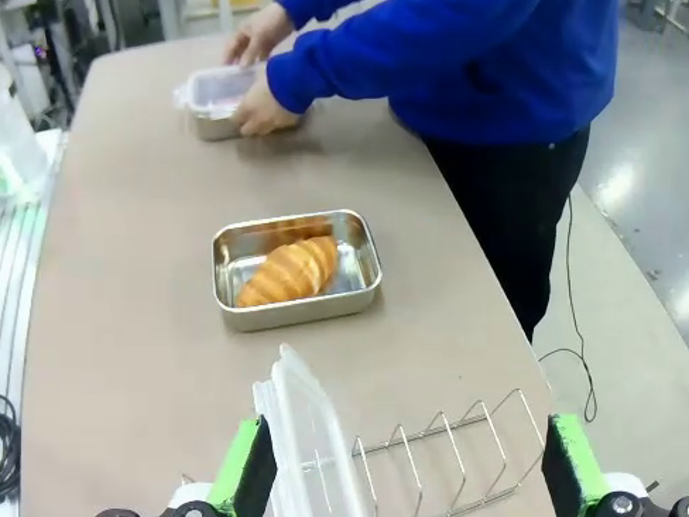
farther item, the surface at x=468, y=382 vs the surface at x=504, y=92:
The surface at x=504, y=92.
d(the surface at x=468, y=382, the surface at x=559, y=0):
46.6 centimeters.
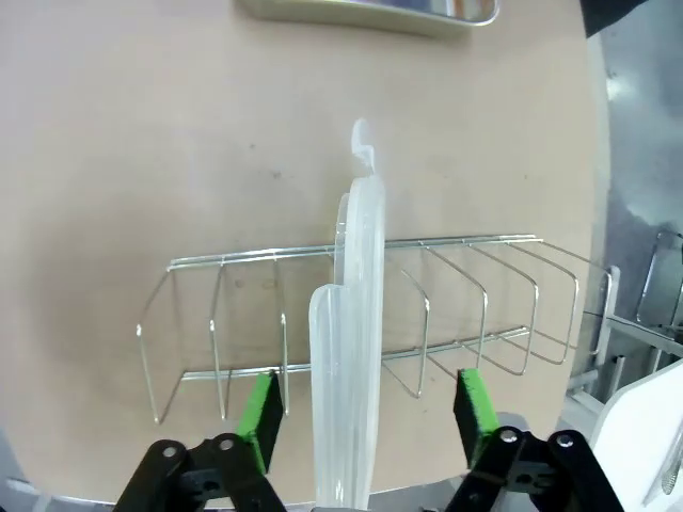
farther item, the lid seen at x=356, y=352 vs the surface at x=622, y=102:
The surface at x=622, y=102.
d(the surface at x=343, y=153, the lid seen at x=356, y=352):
17.8 centimeters.
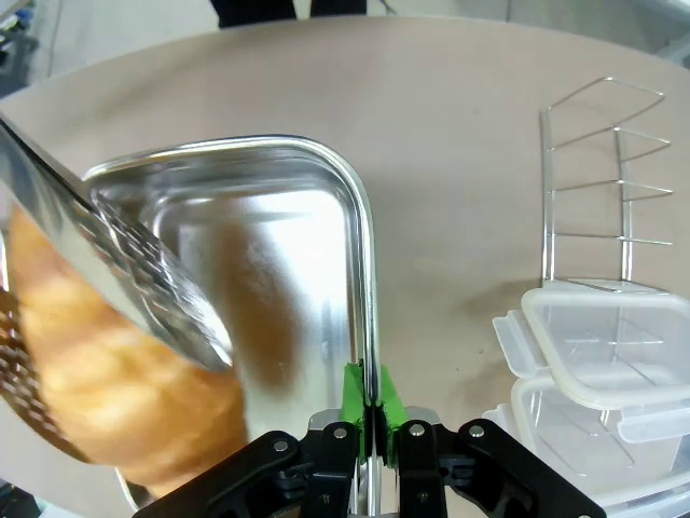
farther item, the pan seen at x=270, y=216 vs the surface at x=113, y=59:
The surface at x=113, y=59.
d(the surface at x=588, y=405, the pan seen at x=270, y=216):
22.8 centimeters.
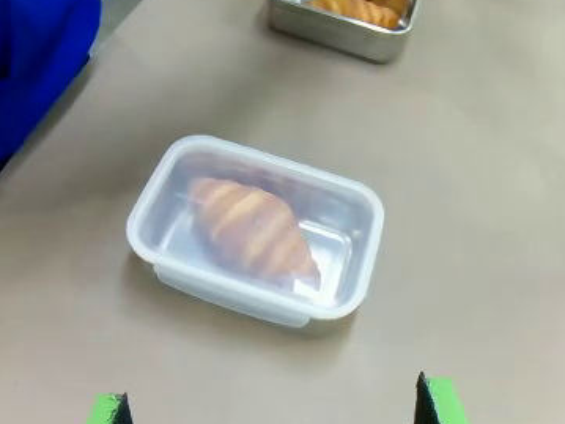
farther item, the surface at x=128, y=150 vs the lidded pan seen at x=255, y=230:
The surface at x=128, y=150.
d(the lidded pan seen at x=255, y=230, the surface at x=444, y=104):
31.6 centimeters.
